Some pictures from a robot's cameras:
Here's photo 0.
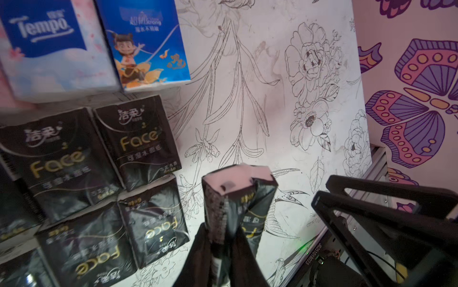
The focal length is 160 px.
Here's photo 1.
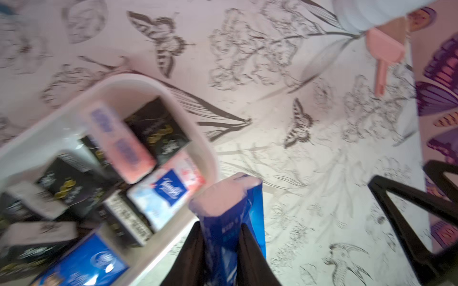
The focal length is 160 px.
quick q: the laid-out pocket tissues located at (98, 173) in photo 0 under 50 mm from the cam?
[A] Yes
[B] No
[B]
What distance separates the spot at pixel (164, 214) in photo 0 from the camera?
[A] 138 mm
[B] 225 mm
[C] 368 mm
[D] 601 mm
[A]
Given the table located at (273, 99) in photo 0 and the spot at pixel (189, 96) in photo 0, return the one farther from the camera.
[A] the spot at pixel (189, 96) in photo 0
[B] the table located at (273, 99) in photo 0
[B]
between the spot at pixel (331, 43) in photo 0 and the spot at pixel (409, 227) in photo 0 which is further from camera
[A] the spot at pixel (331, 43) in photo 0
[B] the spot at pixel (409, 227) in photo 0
[A]
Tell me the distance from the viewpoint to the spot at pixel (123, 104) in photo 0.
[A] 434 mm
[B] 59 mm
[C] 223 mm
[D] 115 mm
[D]
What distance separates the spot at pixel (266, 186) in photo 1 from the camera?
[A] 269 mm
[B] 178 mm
[A]
